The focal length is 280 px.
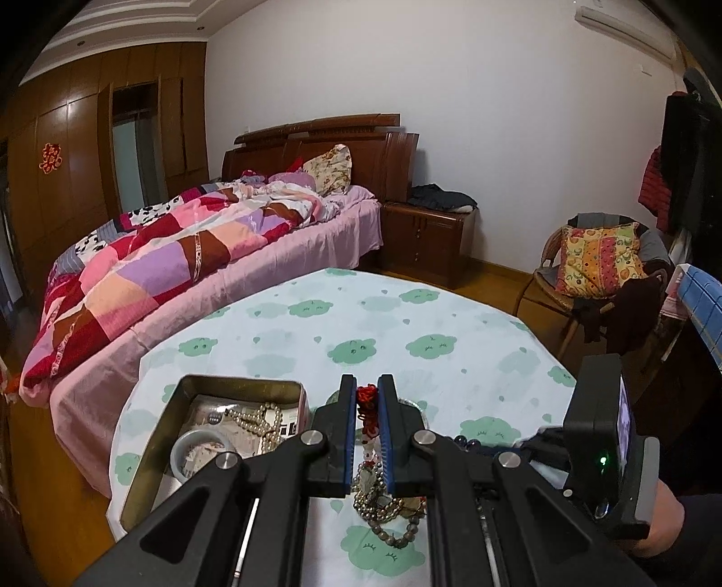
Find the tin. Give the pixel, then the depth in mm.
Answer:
(149, 456), 174 mm

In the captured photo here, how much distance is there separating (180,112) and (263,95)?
120.2 centimetres

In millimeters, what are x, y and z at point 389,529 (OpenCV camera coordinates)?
(21, 182, 179)

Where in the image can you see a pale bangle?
[199, 452]

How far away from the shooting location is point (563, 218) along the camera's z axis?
1412 millimetres

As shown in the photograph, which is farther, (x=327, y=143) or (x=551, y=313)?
(x=327, y=143)

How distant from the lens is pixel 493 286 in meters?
1.73

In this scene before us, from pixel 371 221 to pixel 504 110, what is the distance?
118.2 centimetres

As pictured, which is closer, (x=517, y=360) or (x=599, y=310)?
(x=517, y=360)

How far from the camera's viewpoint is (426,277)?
1.73m

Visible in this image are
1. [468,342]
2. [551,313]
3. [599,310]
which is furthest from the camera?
[551,313]

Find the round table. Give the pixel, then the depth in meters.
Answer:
(384,325), 0.407 meters

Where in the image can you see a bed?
(181, 253)

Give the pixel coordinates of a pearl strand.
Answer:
(262, 420)

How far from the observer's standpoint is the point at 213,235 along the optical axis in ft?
3.10

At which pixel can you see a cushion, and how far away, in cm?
(596, 267), 78.7 cm

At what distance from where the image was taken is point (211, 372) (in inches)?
12.72

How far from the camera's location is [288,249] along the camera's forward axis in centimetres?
112.2

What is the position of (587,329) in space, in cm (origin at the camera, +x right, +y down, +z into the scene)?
(77.3, 6.3, 73.0)

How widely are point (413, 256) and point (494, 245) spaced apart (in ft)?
2.03

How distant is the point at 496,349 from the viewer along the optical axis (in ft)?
1.16

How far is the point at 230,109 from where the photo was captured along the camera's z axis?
222.2 cm
